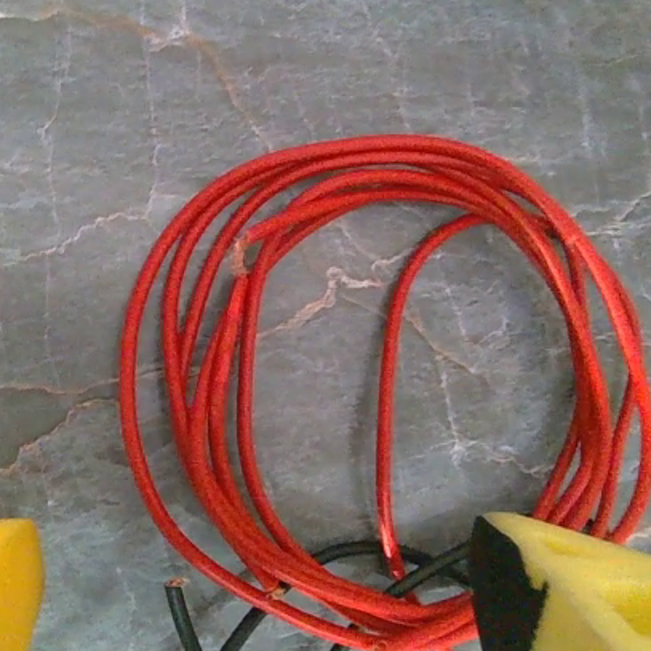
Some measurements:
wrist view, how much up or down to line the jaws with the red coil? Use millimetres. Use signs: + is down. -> -40
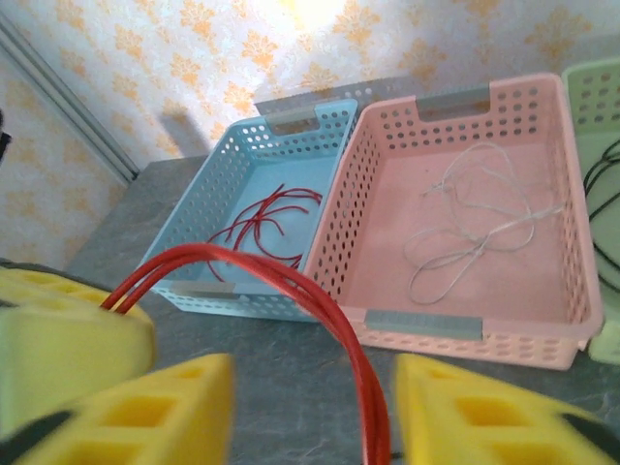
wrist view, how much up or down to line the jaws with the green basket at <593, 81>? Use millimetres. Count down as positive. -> -41
